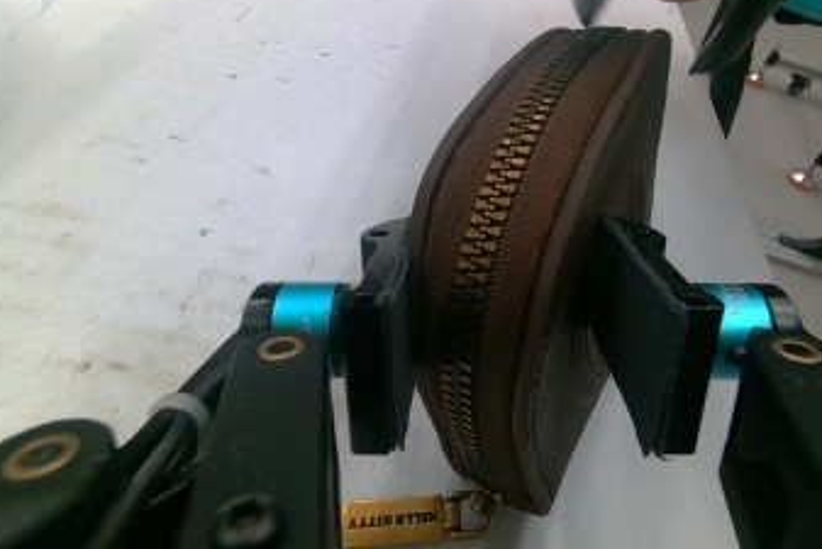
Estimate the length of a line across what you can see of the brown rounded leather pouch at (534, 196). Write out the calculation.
True span: about 9.0 cm
Edges: (463, 474), (577, 30)
Span in the image = sqrt((577 - 463)^2 + (474 - 30)^2) = 458 px
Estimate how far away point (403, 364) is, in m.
0.085
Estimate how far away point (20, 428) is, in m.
0.115
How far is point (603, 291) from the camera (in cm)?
9.6
